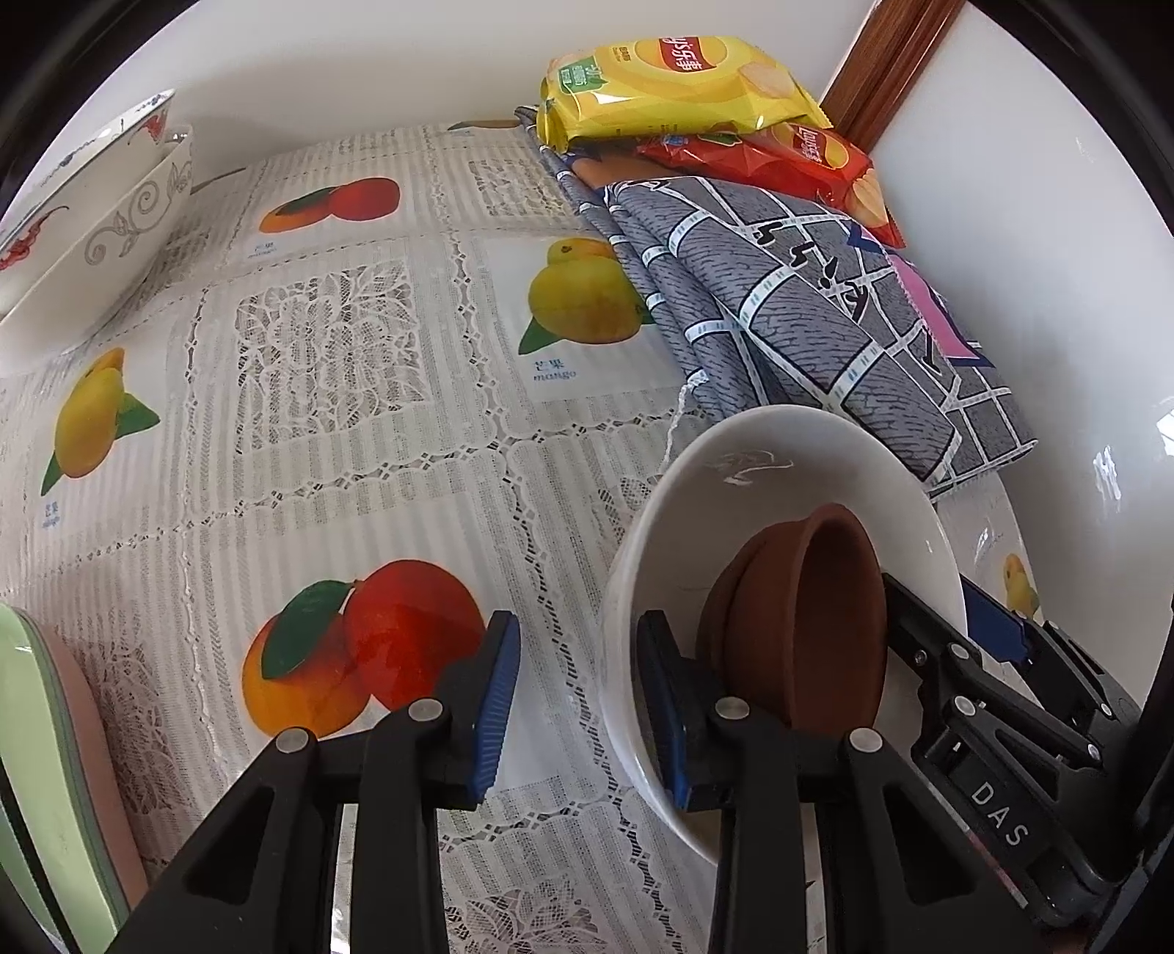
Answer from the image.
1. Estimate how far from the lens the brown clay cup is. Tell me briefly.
Estimated at 11.2cm.
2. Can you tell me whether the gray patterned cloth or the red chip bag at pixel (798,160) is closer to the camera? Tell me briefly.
The gray patterned cloth, by the look of it.
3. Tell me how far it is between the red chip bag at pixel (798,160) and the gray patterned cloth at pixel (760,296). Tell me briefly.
That's roughly 20.5cm.
